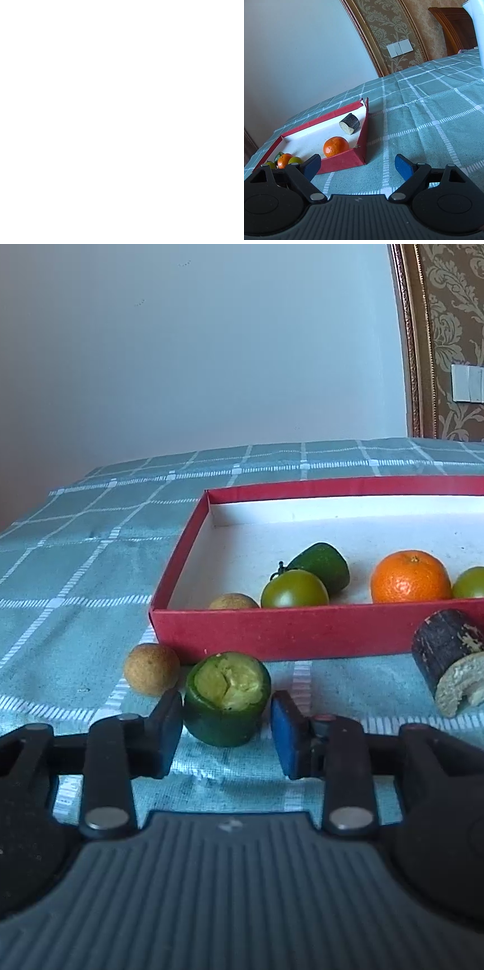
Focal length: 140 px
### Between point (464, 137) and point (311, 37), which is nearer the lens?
point (464, 137)

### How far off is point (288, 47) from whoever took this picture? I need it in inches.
30.6

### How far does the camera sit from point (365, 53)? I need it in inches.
33.2

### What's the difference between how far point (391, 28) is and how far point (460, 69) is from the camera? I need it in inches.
15.7

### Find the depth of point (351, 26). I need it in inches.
29.8

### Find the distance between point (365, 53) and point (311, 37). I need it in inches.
15.4

